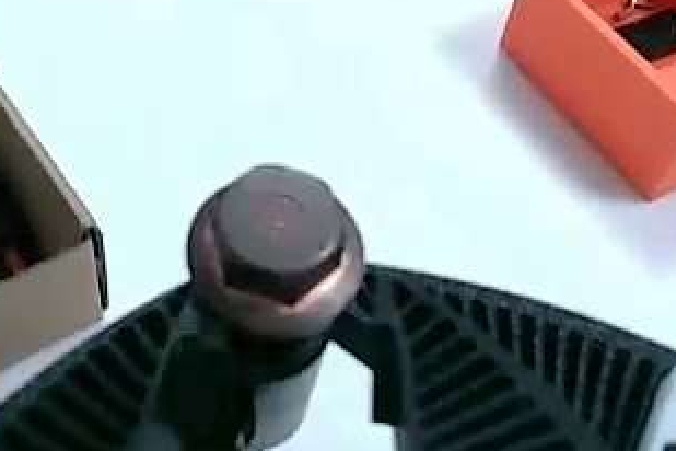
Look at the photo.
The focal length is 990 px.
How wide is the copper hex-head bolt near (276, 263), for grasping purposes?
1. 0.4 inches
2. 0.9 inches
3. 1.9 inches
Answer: 2
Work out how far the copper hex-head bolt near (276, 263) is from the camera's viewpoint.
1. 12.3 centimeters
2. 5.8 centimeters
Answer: 1
